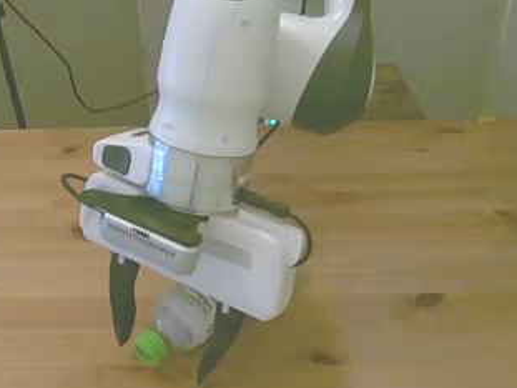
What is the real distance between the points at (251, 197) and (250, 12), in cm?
14.3
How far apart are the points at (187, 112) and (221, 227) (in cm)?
9.8
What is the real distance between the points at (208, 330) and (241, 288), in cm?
6.2
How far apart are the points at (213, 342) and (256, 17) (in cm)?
27.3
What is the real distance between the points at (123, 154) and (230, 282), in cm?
13.4
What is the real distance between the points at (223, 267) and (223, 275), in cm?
0.7
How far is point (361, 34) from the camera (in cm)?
54.3
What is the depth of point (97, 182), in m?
0.559
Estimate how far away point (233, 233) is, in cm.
50.7
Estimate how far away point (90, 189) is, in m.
0.565
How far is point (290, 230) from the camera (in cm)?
49.8
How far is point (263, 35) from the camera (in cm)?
46.0
